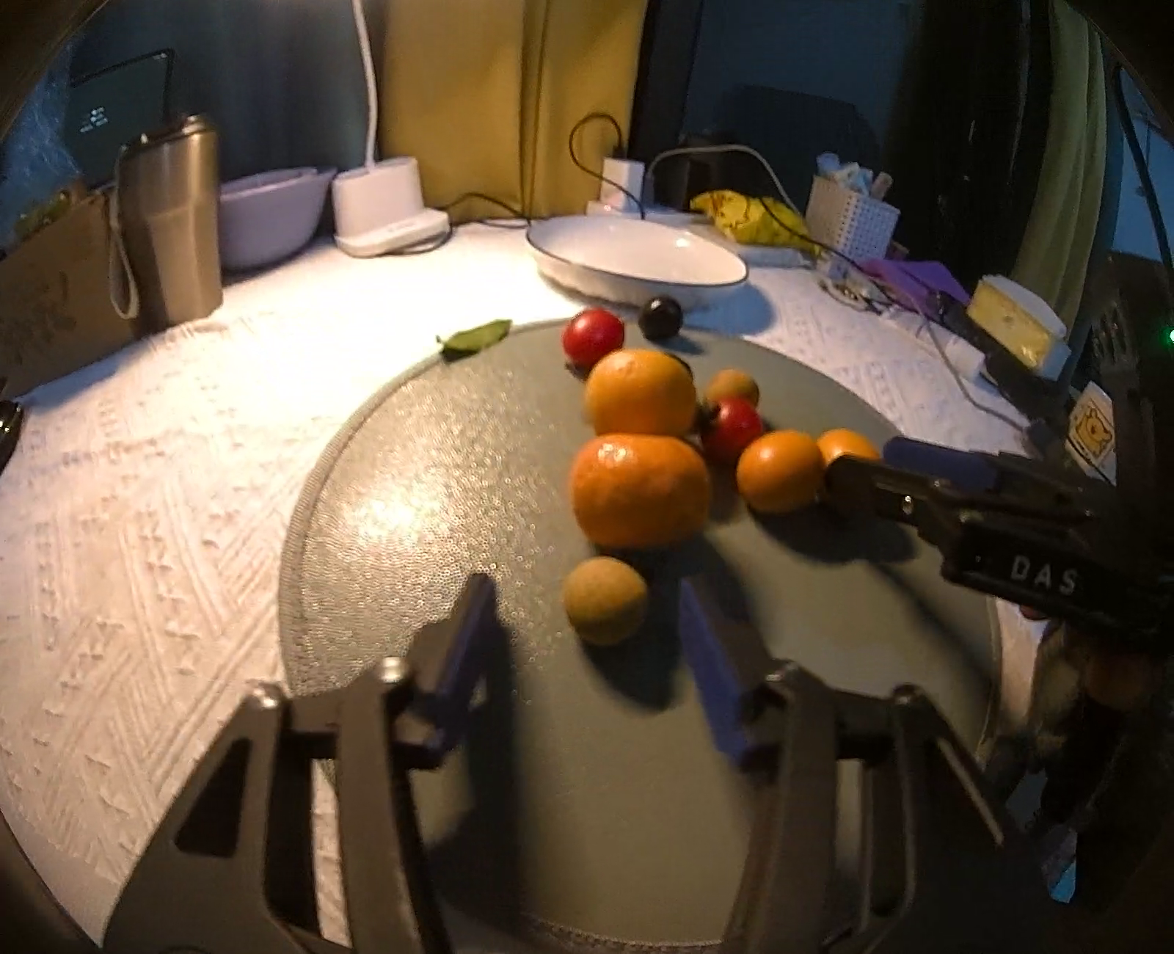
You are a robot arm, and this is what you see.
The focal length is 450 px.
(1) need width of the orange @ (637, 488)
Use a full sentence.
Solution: The orange @ (637, 488) has a width of 4 cm.
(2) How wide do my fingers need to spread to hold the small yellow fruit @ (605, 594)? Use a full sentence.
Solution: In reality, the small yellow fruit @ (605, 594) is 2 cm wide.
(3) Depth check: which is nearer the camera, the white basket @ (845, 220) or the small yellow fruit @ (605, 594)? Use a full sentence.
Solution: The white basket @ (845, 220) and the small yellow fruit @ (605, 594) differ in depth, and the closer of them is the small yellow fruit.
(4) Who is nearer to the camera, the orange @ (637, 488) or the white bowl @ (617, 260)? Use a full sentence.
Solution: Between the orange @ (637, 488) and the white bowl @ (617, 260), the one closer to the camera is the orange.
